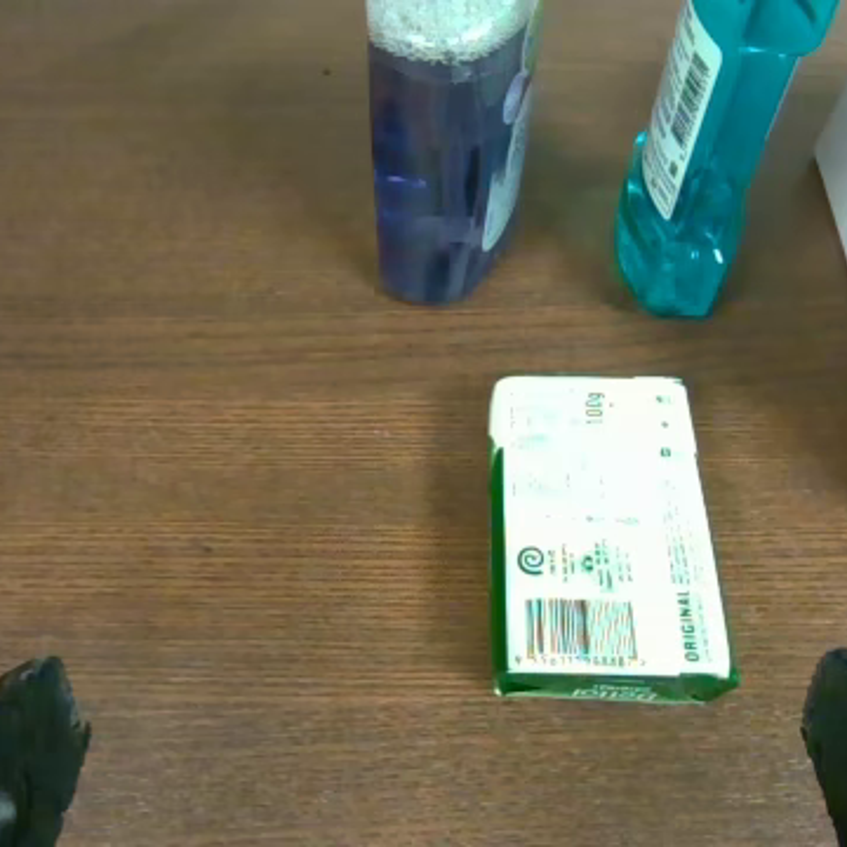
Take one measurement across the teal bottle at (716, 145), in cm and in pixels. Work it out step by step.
Real size: about 3.4 cm
Opposite edges: (652, 118), (756, 162)
Size in pixels = sqrt((756 - 652)^2 + (162 - 118)^2) = 113 px
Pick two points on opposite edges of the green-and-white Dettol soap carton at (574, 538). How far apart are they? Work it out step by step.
Real size: about 5.5 cm
Opposite edges: (494, 540), (710, 537)
Size in pixels = sqrt((710 - 494)^2 + (540 - 537)^2) = 216 px
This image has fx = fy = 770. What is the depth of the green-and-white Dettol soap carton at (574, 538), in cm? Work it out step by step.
Depth = focal length * real size / size in pixels = 770 * 5.5 / 216 = 19.6 cm
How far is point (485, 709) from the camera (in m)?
0.194
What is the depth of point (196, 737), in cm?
18.8
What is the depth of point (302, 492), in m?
0.228
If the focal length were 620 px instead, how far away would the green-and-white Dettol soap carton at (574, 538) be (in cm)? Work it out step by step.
Depth = focal length * real size / size in pixels = 620 * 5.5 / 216 = 15.8 cm
